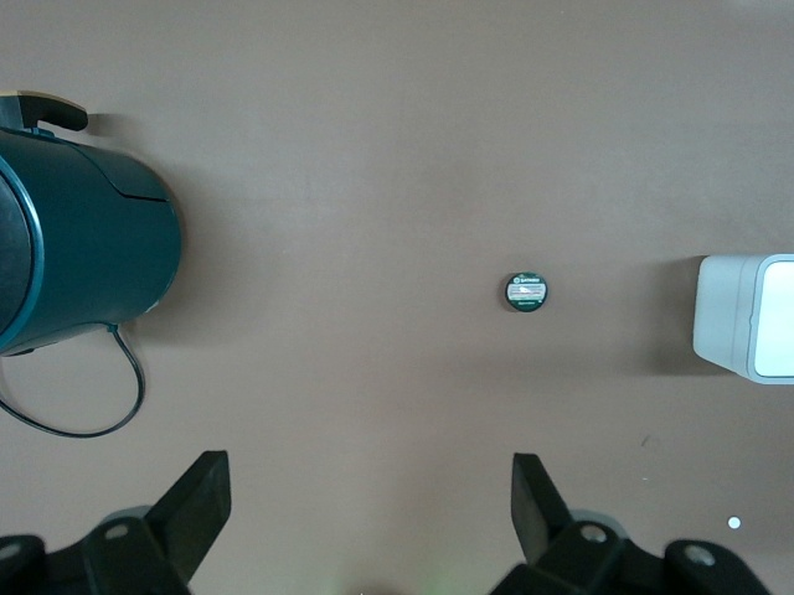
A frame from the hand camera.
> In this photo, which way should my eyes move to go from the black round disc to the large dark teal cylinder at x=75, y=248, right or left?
left
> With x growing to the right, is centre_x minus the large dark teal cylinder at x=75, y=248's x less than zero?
no
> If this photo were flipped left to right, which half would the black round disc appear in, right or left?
left
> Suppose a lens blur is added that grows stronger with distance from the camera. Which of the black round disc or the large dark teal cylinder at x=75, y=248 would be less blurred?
the large dark teal cylinder
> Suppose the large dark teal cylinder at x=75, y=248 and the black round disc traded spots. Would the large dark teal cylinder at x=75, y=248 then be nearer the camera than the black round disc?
no
